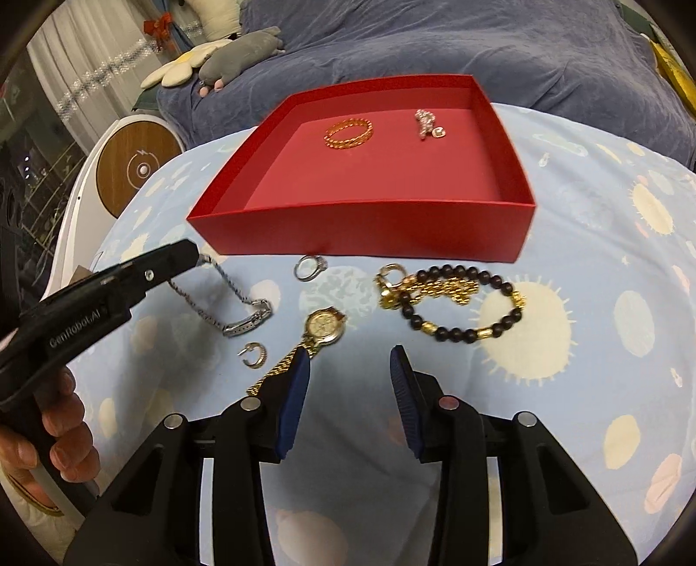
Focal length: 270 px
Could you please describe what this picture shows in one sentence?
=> A gripper's dark jaws reach over a table with a light blue patterned cloth, where several pieces of jewelry lie in front of an open red box holding a few more, while a hand holds another black gripper at the left.
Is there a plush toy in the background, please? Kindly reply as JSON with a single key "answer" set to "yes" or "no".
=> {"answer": "yes"}
Does the camera see the spot at pixel [463, 380] from a shorter distance than the point at pixel [248, 321]? Answer yes or no.
=> yes
